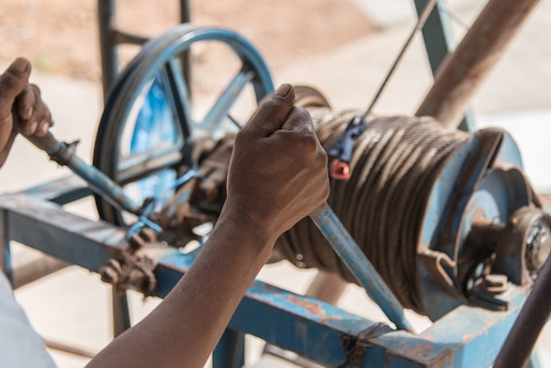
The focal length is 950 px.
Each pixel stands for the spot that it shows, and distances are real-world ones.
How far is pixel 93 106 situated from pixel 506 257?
18.6 feet

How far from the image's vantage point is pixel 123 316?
105 inches

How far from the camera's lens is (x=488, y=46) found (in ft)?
7.67

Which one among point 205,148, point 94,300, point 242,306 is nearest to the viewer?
point 242,306

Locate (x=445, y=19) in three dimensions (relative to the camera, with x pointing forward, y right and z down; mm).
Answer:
(2662, 475, -459)

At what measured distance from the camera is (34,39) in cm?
865

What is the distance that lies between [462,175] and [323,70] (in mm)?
6234

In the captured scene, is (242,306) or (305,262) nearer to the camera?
(242,306)

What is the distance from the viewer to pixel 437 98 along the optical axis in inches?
95.5

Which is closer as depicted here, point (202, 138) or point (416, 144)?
point (416, 144)

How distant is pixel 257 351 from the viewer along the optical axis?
4.40 meters

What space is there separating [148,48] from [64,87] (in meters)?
5.36

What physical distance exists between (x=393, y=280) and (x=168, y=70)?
98 centimetres

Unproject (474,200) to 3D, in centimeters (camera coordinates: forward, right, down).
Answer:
(206, 43, 4)

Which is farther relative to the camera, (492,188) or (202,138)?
(202,138)

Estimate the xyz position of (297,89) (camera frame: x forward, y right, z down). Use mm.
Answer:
(2429, 57, -242)

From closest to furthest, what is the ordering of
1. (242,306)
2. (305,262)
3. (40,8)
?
(242,306), (305,262), (40,8)

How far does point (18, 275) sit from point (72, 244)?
1.99ft

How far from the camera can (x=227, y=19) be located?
30.2 ft

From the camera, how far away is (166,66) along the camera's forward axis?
105 inches

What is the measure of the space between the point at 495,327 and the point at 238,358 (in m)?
0.71

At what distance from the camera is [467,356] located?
5.83ft

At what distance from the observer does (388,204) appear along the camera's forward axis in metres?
2.05
